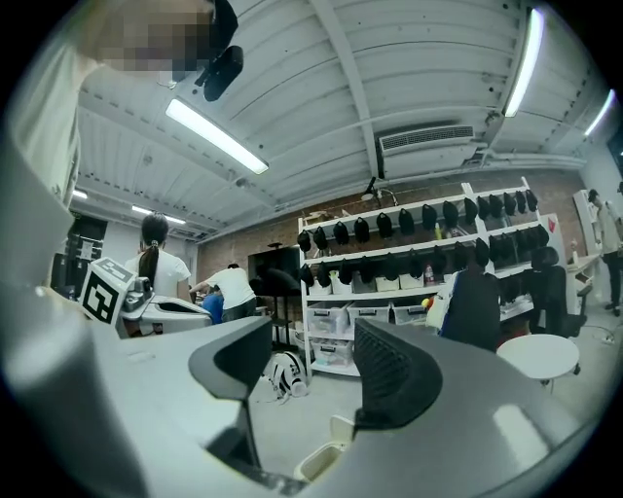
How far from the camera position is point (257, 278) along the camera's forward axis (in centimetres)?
232.9

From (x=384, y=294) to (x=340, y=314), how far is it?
1.594 feet

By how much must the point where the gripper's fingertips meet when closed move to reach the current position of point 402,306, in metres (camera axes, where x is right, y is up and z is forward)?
(0.789, -0.469, 1.036)

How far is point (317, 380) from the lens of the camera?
1.374m

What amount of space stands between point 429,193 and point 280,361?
2860mm

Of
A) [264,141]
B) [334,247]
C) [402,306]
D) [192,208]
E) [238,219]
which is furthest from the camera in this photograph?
[238,219]

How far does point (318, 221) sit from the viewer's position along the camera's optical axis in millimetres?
1771

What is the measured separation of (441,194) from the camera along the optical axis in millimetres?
1646

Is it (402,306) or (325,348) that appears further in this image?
(325,348)

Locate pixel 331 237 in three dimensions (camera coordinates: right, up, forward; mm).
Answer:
(258, 160, 2223)

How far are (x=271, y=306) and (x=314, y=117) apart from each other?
2908mm

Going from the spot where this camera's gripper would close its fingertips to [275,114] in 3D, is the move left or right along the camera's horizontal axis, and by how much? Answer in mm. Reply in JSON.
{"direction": "left", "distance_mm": 400}

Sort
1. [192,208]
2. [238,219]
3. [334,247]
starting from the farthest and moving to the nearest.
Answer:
[238,219] → [192,208] → [334,247]

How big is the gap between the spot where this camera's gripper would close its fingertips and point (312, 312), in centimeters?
154.4

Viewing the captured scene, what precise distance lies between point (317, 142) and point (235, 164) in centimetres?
124.1

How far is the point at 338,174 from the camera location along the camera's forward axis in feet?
7.547

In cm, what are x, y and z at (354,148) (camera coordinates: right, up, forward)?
(54.9, 136.8, 174.2)

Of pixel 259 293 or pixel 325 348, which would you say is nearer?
pixel 325 348

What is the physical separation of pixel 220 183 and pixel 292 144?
1469 mm

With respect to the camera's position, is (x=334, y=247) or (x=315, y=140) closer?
(x=315, y=140)

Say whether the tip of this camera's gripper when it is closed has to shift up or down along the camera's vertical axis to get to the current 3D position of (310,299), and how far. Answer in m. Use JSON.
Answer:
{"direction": "down", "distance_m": 0.528}

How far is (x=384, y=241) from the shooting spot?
6.313 feet

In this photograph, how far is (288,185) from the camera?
8.279 ft

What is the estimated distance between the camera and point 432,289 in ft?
3.650

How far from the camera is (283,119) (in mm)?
1273

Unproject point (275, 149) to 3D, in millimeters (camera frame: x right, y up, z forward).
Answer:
(-509, 1309, 1691)

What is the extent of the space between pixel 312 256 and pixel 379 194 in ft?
4.069
